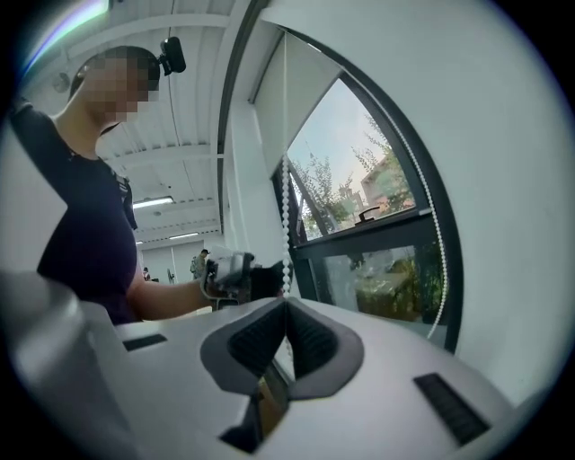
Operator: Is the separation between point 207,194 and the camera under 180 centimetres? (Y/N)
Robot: N.
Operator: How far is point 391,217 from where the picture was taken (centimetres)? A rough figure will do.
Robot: 33 centimetres.
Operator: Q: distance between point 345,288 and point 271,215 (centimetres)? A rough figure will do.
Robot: 72 centimetres.
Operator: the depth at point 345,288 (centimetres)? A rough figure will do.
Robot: 88 centimetres.
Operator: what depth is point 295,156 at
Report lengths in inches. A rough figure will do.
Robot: 35 inches.
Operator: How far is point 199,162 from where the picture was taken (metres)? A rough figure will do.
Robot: 1.90 metres.
